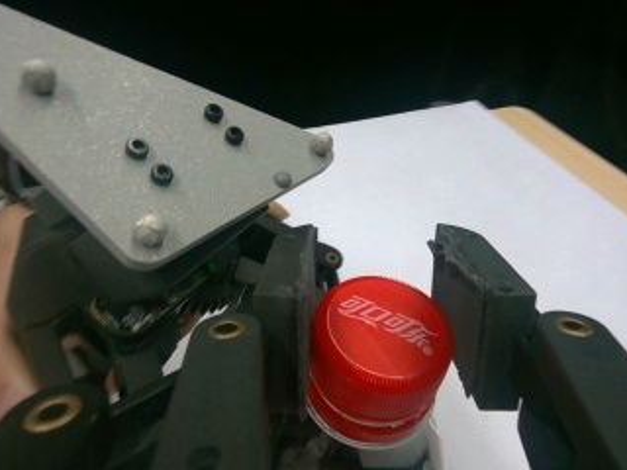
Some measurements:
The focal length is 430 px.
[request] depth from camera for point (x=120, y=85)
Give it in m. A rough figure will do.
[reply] About 0.11 m.
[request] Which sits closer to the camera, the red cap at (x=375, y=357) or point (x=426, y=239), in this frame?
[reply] The red cap at (x=375, y=357).
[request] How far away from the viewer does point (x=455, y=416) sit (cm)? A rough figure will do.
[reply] About 27 cm.
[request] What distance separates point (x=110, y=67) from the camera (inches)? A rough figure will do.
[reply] About 4 in.
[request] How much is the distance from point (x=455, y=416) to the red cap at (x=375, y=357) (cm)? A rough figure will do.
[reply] About 23 cm.
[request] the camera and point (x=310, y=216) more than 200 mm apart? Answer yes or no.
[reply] Yes.
